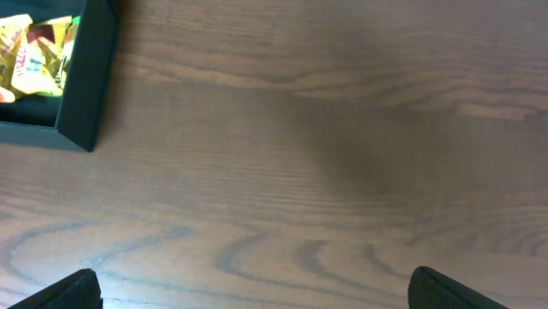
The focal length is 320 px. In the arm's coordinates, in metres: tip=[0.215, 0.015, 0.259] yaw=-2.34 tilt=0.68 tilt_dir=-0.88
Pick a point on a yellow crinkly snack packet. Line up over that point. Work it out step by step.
Yellow crinkly snack packet: pixel (4, 30)
Going straight down, the gripper lands at: (227, 266)
Offset right in the image ≈ -0.253 m
Offset up in the image ≈ 0.247 m
Image right, in the arm's axes = (cos(yaw), sin(yaw)) = (cos(-2.34), sin(-2.34)) = (-0.696, -0.718)
Image up, in the arm's axes = (-sin(yaw), cos(yaw)) = (0.718, -0.696)
Move = offset right × image right + offset up × image up = -0.253 × (-0.696, -0.718) + 0.247 × (0.718, -0.696) = (0.353, 0.010) m
Target = tip + move = (0.215, 0.015) + (0.353, 0.010) = (0.568, 0.025) m
Distance to move = √(0.353² + 0.010²) = 0.353 m
Already lined up (within 0.02 m)? 0.353 ≥ 0.02, so no
